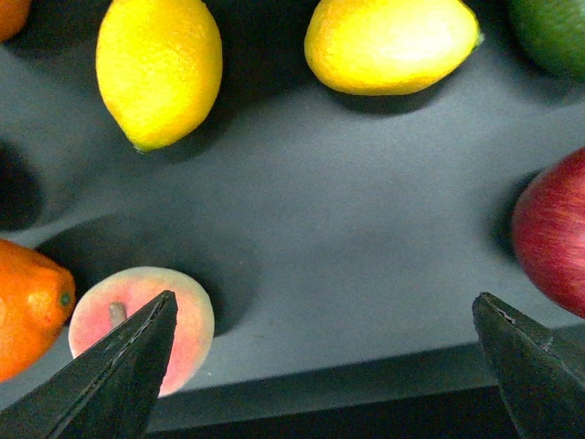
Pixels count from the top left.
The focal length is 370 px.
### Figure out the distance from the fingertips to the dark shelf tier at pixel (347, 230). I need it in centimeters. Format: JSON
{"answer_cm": 12.6}

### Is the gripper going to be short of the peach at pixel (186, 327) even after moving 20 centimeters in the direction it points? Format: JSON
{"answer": false}

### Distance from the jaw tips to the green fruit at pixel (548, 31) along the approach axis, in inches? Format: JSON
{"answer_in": 4.1}

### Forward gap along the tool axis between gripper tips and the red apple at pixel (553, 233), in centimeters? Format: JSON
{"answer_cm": 5.1}

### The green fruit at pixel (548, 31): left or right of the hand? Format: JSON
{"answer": "right"}

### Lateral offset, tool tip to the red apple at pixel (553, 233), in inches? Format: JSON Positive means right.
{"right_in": 3.9}

